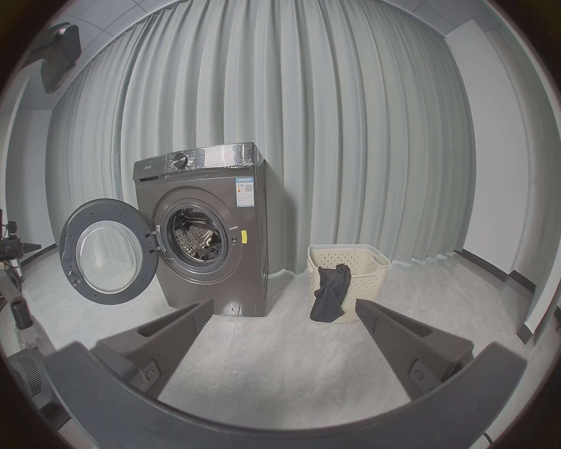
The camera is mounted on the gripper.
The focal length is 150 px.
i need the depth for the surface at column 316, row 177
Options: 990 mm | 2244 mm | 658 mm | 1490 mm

990 mm

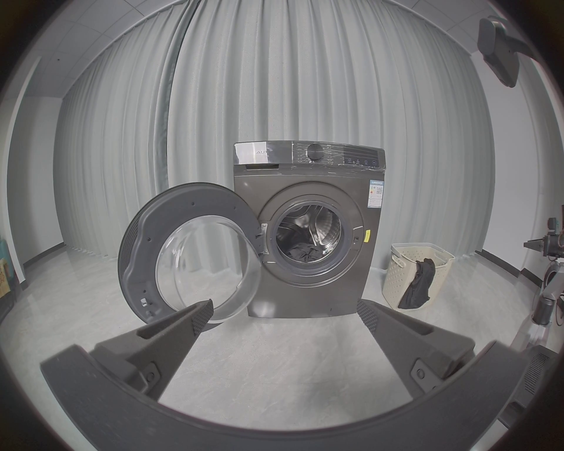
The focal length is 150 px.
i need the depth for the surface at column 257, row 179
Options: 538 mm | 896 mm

538 mm

